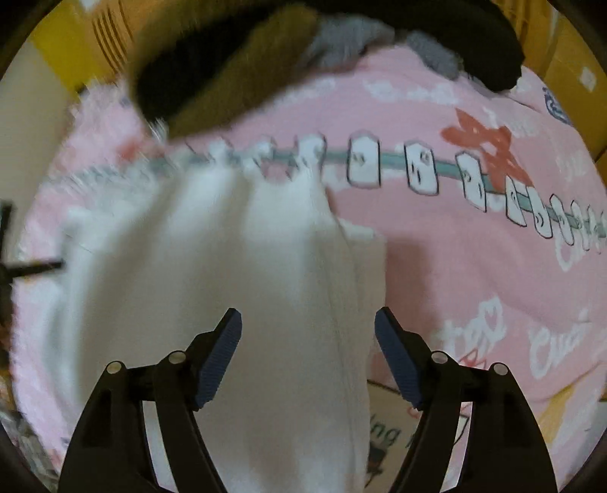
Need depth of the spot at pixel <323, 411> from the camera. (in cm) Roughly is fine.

Close to 14 cm.

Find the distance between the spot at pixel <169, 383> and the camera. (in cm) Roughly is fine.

Estimated at 6 cm.

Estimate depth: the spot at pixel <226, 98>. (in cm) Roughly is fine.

Maybe 26 cm.

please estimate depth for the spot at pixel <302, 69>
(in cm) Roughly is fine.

Around 27 cm.

